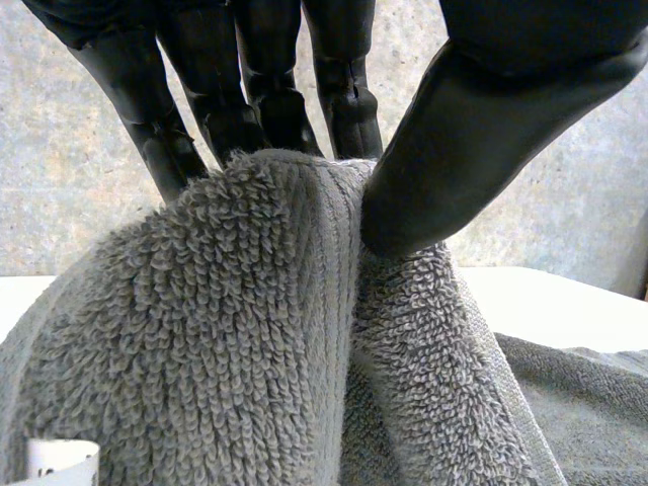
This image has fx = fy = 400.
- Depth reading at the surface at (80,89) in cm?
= 52.5
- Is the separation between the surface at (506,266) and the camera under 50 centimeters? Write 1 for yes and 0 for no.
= 0
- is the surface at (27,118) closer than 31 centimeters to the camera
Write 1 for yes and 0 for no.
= 0
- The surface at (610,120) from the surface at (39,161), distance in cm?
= 122.2
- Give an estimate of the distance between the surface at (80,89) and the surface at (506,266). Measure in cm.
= 90.9
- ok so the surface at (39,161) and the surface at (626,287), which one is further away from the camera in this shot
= surface at (626,287)
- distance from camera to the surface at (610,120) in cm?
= 100.3
